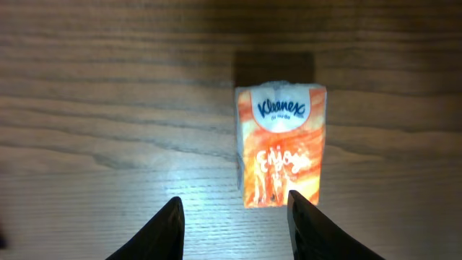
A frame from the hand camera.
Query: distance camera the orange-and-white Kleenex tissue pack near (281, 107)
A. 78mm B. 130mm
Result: B. 130mm
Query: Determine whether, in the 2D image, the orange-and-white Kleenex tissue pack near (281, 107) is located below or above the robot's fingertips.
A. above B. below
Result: A. above
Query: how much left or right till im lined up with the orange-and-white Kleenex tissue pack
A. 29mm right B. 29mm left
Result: A. 29mm right
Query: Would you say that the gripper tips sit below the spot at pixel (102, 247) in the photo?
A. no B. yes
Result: A. no
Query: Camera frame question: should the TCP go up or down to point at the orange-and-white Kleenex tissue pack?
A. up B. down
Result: A. up
